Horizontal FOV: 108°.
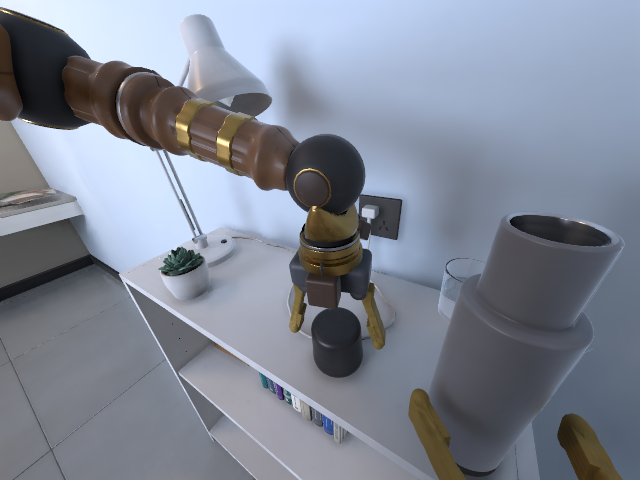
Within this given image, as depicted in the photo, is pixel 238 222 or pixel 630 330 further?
pixel 238 222

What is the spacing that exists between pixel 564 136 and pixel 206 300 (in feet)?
2.052

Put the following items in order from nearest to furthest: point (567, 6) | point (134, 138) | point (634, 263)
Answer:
point (134, 138) < point (567, 6) < point (634, 263)

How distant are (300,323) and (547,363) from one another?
0.250m

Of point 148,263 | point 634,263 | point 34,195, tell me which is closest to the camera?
point 634,263

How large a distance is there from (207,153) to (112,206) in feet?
5.089

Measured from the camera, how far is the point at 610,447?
43.5cm

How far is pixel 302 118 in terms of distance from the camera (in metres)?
0.478

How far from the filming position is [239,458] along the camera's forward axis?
33.44 inches

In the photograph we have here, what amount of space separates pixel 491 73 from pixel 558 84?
7.5cm

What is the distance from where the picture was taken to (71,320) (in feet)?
5.310

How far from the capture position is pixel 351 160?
0.185m

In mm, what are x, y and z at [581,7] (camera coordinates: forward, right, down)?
(251, 283, -252)

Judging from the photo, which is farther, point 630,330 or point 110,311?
point 110,311

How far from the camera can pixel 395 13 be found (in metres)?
0.333

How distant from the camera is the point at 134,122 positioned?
21.8 cm

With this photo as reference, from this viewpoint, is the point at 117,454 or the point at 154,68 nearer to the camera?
the point at 154,68

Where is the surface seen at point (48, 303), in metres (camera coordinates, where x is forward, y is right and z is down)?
(1.788, -2.092, 0.489)

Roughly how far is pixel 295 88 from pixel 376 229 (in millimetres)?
325

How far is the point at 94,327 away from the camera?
61.14 inches

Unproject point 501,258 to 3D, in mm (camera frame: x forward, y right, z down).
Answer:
(150, 117, 12)

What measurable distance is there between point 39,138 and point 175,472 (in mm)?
2091

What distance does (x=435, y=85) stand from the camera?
344 mm
